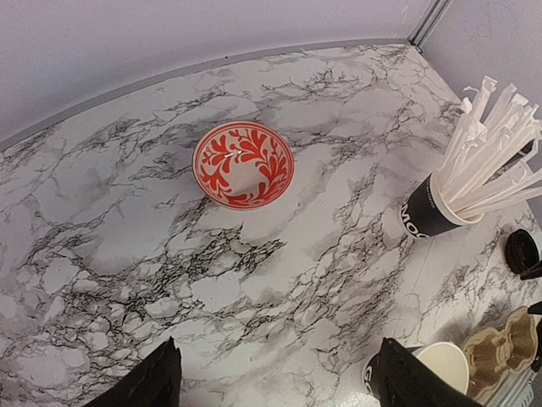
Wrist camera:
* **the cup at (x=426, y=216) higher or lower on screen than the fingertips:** Higher.
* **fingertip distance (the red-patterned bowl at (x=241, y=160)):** 11.7 in.
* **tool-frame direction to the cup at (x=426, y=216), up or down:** Down.
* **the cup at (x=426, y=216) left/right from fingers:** Right by 7.4 in.
